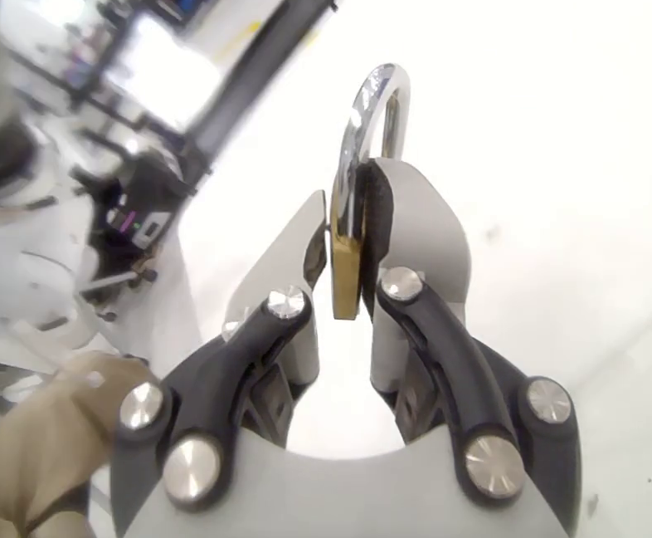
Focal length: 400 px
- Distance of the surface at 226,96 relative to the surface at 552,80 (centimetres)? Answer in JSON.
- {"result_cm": 127.5}
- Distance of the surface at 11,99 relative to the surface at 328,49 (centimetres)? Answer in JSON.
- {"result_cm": 30.5}
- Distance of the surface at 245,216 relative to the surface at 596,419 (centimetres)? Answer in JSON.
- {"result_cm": 31.9}
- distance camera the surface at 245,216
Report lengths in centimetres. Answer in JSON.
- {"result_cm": 38.9}
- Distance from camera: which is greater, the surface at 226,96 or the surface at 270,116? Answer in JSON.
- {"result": "surface at 226,96"}
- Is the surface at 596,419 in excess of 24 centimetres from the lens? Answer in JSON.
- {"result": false}
